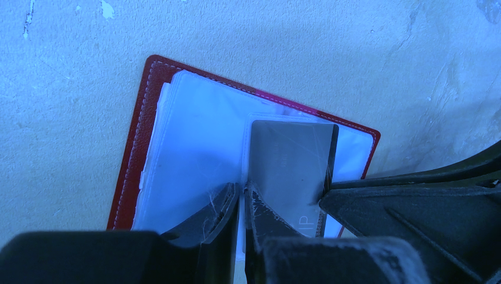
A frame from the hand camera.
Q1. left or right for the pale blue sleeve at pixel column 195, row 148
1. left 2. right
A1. 1. left

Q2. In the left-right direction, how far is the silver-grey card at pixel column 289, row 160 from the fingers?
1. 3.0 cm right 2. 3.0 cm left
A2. 1. 3.0 cm right

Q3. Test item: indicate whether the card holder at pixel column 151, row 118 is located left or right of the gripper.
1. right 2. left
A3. 2. left

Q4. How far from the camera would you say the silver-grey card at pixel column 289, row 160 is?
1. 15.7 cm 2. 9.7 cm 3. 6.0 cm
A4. 1. 15.7 cm

